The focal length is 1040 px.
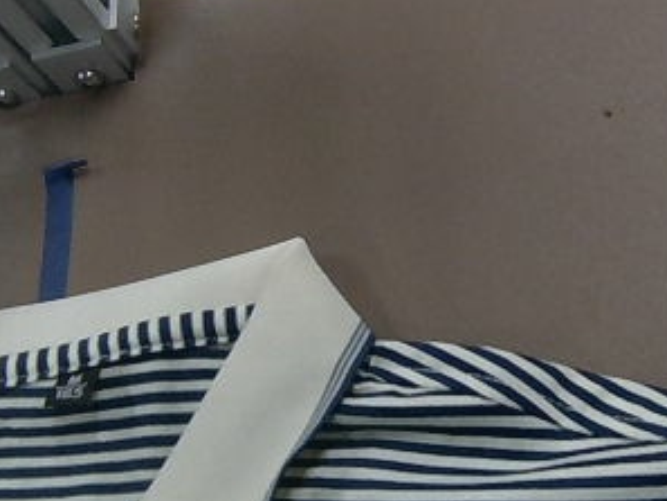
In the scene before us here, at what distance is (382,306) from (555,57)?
98 mm

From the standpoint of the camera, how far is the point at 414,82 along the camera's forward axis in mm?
341

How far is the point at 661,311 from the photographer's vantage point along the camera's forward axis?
28.3cm

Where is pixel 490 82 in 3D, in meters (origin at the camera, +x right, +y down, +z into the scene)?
(0.051, -0.054, 0.332)

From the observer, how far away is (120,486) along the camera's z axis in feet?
1.016

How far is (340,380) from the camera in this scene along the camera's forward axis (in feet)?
0.955

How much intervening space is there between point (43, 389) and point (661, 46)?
0.217 metres

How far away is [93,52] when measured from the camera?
1.174 feet

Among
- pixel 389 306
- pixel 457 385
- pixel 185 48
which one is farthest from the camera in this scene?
pixel 185 48

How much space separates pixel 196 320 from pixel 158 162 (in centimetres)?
6.8

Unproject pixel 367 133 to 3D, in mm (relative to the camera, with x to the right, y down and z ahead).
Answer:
(11, -38, 338)

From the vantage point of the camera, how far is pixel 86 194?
0.363 meters

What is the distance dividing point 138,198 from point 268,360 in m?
0.086

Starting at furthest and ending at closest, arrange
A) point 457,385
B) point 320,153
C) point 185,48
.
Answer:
point 185,48
point 320,153
point 457,385

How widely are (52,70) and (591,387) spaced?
211 millimetres

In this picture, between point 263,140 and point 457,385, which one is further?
point 263,140

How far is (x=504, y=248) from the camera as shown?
0.306 meters

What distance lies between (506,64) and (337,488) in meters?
0.145

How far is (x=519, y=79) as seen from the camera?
1.078 feet

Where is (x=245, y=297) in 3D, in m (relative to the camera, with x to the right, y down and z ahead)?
(-0.026, 0.014, 0.316)

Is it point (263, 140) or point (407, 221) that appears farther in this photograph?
point (263, 140)

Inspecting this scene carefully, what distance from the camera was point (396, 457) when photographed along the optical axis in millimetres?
284

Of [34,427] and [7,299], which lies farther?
[7,299]
